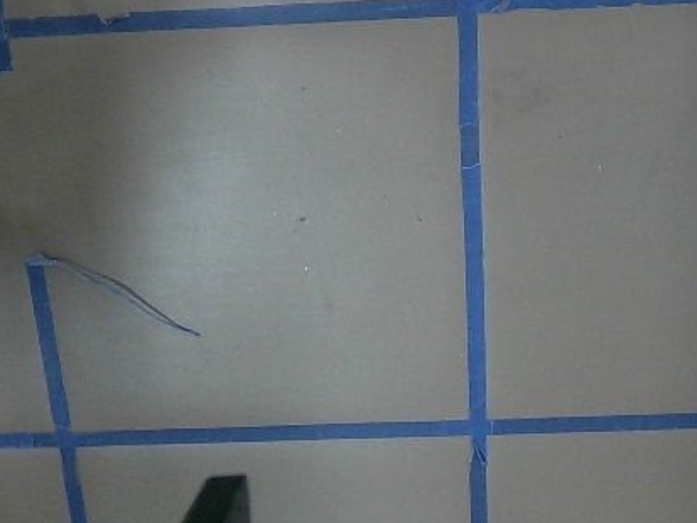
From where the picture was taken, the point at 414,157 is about 41.9 centimetres away.
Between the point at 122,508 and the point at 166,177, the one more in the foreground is the point at 166,177.
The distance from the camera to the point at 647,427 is 45.3 centimetres.
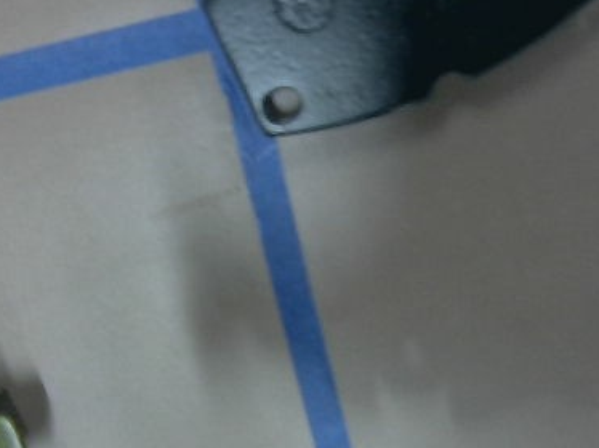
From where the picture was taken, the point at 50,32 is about 18.7 centimetres away.
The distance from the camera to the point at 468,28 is 17.0 centimetres.
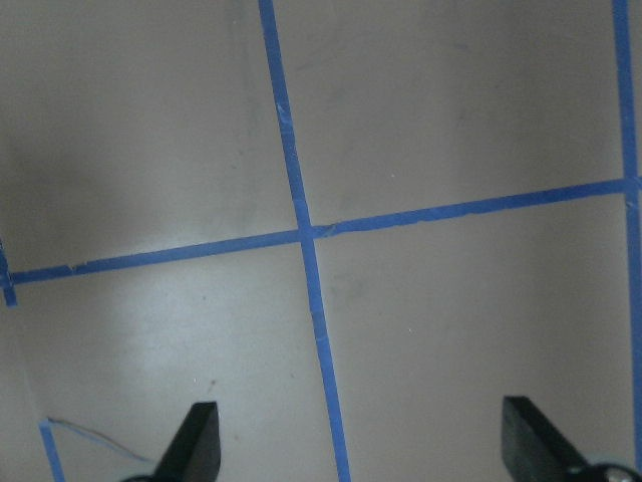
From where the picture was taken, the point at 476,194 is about 34.3 centimetres away.
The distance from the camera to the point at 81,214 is 36.2 centimetres.
